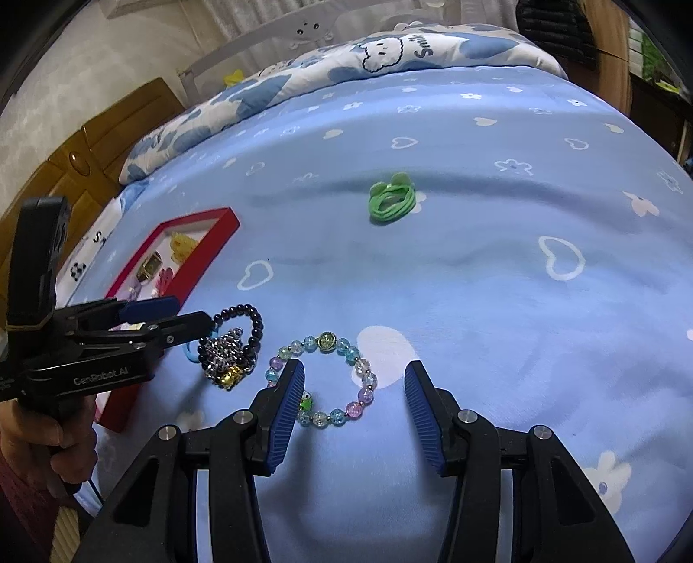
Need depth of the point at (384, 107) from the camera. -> Roughly 41.0 cm.
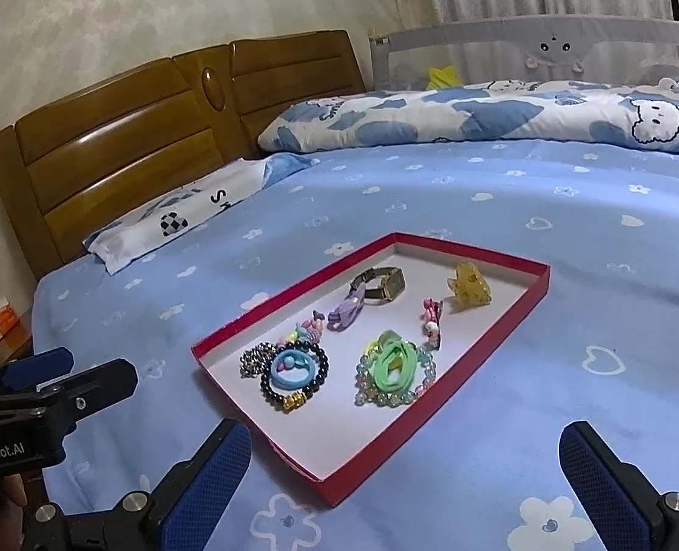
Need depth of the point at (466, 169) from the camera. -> Roughly 74.1 cm.
